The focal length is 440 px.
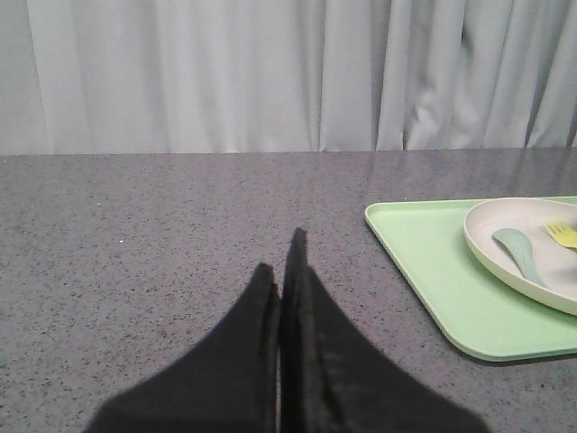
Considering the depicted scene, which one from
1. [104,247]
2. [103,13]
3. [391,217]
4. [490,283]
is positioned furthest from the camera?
[103,13]

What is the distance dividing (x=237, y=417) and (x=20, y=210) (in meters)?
0.60

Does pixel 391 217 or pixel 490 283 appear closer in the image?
pixel 490 283

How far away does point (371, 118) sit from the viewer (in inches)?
31.86

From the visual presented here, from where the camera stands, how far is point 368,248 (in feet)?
1.67

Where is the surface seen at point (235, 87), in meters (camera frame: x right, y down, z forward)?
(-0.090, -0.183, 0.741)

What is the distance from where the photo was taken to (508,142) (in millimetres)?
880

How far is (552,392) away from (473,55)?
2.045 feet

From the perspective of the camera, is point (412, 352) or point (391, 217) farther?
point (391, 217)

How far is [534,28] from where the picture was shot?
791mm

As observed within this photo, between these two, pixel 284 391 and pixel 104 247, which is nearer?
pixel 284 391

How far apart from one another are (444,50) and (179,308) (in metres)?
0.63

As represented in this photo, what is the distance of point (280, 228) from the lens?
54.3 centimetres

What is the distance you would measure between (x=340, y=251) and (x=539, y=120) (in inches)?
23.74

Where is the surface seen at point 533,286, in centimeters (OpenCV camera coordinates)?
(22.1, 8.1, 40.4)

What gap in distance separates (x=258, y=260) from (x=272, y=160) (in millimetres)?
312

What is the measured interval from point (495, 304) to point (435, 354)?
97 millimetres

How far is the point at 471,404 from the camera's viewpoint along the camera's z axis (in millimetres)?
323

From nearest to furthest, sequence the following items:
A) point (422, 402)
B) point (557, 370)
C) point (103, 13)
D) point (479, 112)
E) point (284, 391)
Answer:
1. point (422, 402)
2. point (284, 391)
3. point (557, 370)
4. point (103, 13)
5. point (479, 112)

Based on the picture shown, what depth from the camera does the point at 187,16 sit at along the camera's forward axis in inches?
26.80

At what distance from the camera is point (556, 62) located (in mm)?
814

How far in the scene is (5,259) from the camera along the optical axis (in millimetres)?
458

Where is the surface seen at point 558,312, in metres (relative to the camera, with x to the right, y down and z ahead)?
(0.250, 0.108, 0.413)
